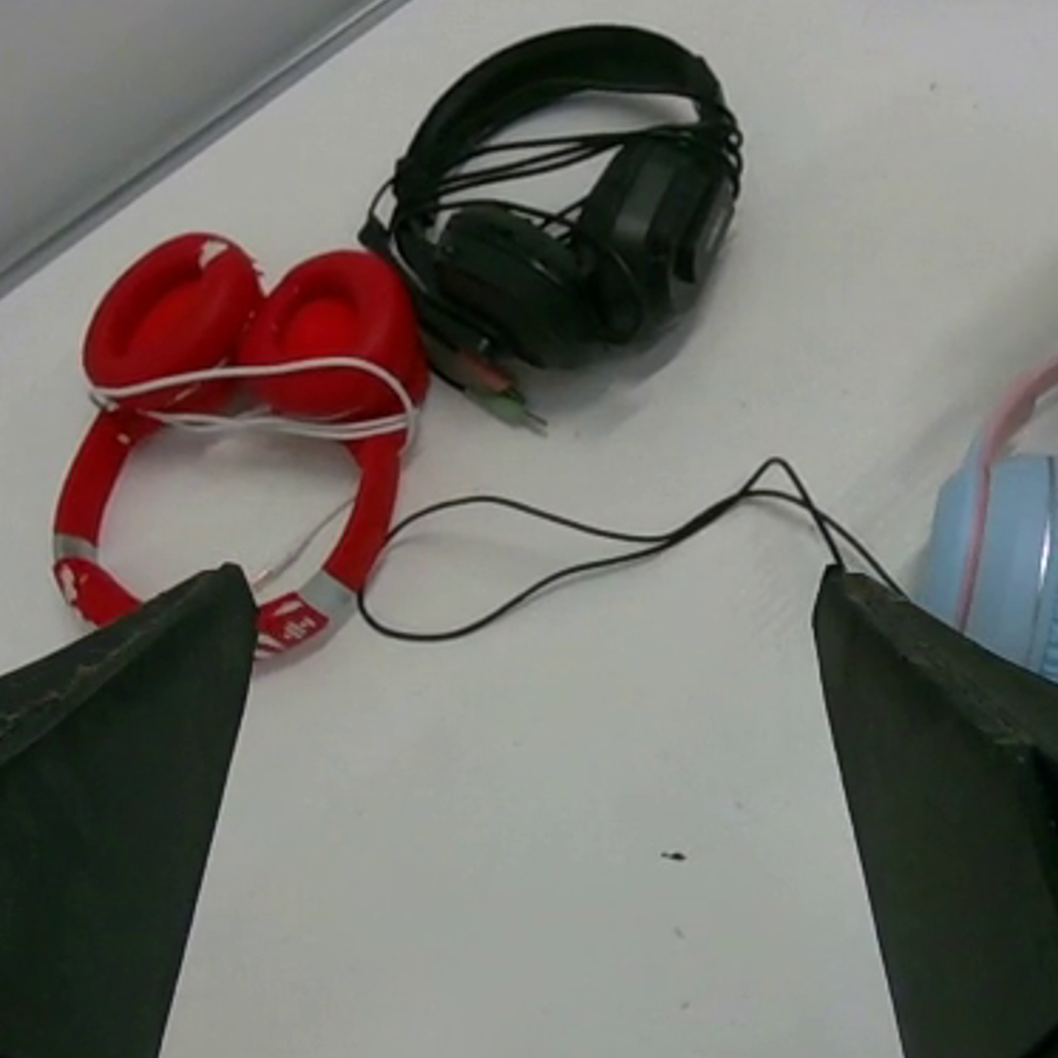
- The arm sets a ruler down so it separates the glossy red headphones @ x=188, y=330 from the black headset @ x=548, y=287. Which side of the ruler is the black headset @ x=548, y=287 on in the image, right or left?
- Right
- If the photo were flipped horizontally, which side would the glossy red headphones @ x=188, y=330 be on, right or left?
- Right
